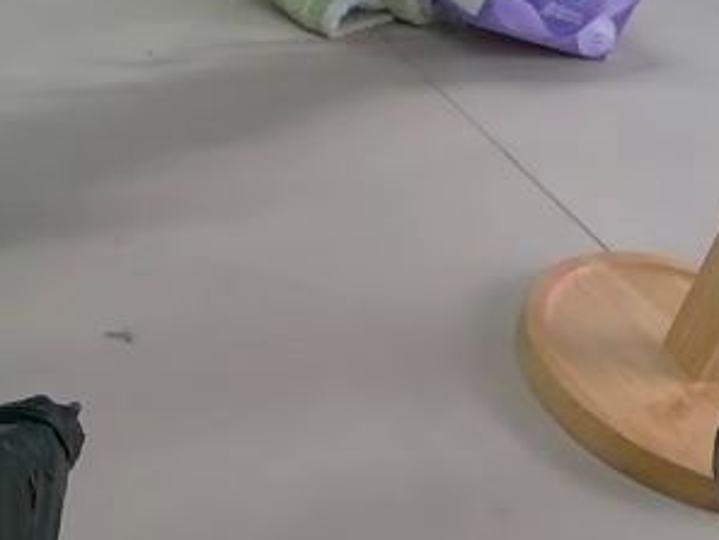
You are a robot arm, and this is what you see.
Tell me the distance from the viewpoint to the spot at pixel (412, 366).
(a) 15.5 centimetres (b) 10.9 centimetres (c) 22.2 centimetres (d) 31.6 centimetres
d
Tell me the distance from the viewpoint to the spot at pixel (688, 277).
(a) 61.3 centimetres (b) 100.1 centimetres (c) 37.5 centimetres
c
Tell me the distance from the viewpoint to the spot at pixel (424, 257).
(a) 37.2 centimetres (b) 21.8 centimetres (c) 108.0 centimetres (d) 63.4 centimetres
a
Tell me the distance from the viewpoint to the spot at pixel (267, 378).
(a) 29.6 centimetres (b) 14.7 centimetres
a
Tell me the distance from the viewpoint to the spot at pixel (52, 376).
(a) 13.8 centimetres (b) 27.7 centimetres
b
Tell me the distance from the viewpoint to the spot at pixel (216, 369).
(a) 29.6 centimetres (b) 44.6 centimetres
a
